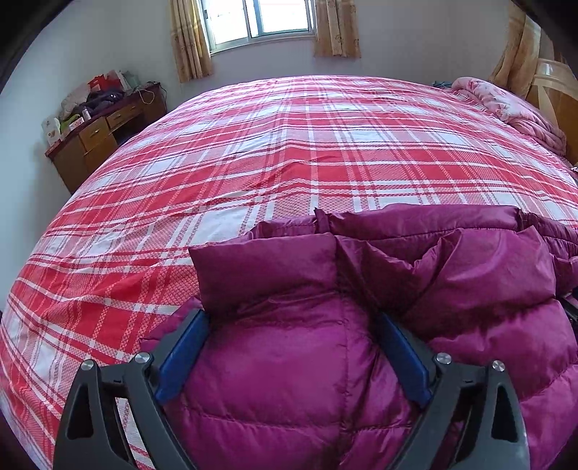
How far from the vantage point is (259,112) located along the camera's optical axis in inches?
15.65

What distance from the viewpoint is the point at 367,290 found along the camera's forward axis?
0.107m

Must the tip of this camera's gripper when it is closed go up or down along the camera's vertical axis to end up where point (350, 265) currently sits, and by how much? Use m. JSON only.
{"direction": "up", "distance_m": 0.027}

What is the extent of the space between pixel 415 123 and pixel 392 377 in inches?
16.16

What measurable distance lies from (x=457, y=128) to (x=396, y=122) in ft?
0.517

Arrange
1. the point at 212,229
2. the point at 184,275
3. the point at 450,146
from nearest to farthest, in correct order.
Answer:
the point at 184,275, the point at 212,229, the point at 450,146

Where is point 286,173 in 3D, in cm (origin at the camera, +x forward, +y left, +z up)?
(21.7, 0.4, 7.7)

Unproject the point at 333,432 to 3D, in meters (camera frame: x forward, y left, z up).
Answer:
(0.070, -0.018, -0.077)

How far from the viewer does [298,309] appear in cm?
10.5

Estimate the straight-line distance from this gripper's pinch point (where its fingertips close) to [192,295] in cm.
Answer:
6.5

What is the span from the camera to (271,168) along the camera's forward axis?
0.230 meters

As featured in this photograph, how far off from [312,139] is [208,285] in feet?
0.794

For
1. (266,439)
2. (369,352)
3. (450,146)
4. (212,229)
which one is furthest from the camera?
(450,146)

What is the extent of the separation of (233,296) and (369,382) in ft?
0.252

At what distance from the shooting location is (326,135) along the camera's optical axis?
276 millimetres

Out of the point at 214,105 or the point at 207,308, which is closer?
the point at 207,308

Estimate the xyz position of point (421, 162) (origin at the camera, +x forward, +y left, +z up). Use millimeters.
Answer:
(212, -151, 100)

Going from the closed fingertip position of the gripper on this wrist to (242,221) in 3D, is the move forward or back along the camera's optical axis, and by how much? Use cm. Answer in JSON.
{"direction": "forward", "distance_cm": 4.9}

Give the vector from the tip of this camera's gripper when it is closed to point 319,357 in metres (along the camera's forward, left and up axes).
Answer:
(-0.041, -0.013, -0.012)

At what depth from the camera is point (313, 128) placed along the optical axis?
29.7 centimetres

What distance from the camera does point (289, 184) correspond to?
202 mm

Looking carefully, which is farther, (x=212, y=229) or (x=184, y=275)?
(x=212, y=229)

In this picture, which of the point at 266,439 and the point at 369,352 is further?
the point at 369,352

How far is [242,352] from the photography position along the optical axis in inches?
3.73

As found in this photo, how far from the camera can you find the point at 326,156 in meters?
0.232

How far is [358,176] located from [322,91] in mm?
498

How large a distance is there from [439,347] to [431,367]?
0.029m
